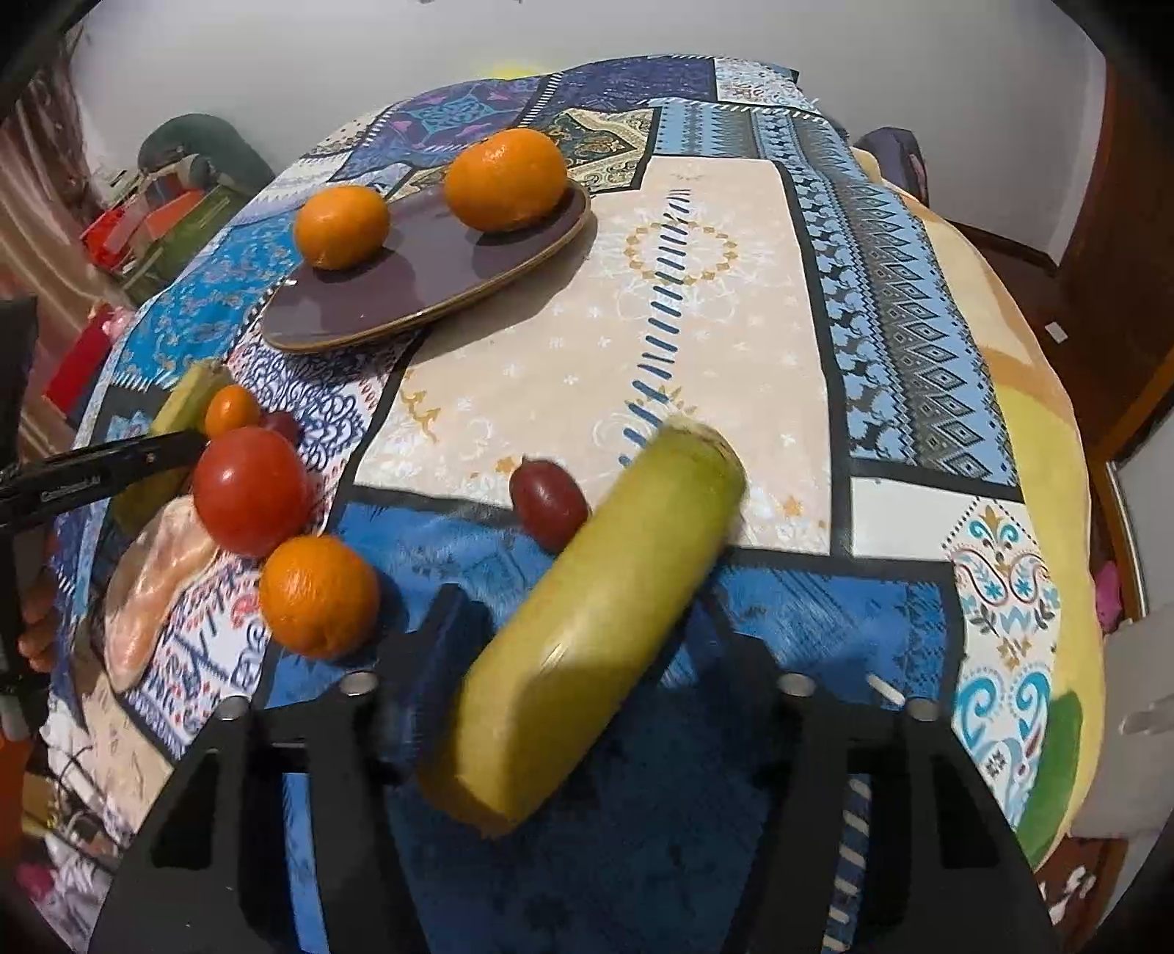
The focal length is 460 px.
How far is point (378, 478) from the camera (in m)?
0.15
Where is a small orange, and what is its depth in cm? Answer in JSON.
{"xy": [320, 594], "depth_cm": 10.3}
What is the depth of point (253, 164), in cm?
91.5
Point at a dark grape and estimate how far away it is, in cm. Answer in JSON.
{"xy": [550, 505], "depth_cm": 12.2}
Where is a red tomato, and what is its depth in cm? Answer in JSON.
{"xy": [253, 489], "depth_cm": 12.4}
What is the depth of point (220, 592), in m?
0.14
